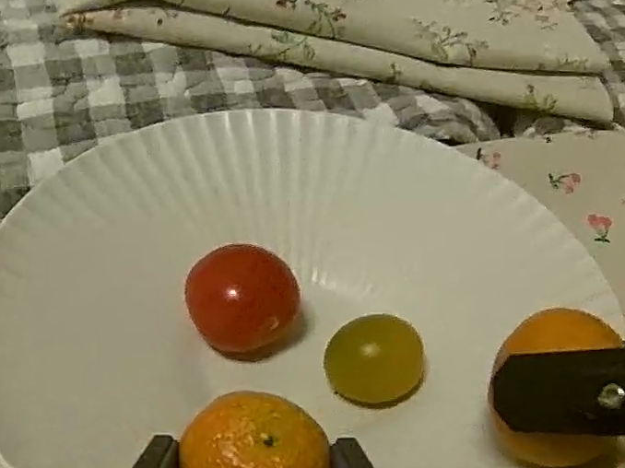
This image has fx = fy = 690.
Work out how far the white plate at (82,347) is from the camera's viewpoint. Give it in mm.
I'd estimate 207 mm.
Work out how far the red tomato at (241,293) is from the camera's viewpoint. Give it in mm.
I'd estimate 217 mm.
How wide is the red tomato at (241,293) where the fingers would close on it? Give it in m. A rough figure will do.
Approximately 0.04 m.
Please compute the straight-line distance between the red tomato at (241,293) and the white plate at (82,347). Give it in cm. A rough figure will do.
~5 cm
